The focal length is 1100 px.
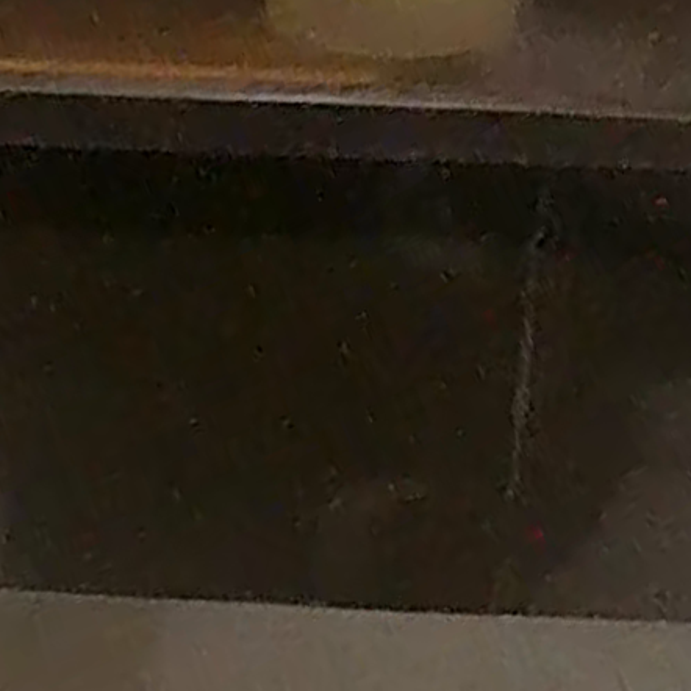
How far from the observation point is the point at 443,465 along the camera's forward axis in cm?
36.6

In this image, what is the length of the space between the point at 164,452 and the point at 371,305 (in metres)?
0.097

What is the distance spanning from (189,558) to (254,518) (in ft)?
0.093

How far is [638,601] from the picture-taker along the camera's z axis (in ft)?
1.277

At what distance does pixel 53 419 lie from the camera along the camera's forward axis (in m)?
0.378

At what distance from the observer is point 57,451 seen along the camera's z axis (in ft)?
1.262

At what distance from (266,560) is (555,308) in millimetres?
144

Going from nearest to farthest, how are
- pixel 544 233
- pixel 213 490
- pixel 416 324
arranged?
pixel 544 233 → pixel 416 324 → pixel 213 490

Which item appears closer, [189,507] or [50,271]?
[50,271]

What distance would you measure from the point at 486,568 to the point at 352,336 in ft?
0.328

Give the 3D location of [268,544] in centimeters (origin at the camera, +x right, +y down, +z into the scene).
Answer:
(-2.7, 6.9, 39.4)

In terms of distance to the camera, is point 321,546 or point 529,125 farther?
point 321,546

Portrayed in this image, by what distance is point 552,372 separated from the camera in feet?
1.117

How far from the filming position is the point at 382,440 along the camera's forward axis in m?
0.366

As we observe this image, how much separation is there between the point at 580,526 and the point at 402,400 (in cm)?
7.8

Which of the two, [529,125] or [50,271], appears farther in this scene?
[50,271]

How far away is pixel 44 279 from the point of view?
0.342 metres

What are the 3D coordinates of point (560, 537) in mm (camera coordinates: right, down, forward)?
(73, 65, 378)

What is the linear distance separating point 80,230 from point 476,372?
126 millimetres

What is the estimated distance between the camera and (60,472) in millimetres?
388

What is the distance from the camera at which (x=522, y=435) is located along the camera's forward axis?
14.00 inches

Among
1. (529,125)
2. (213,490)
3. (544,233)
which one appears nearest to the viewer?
(529,125)

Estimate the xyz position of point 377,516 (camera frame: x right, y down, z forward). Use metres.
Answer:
(0.011, 0.058, 0.380)
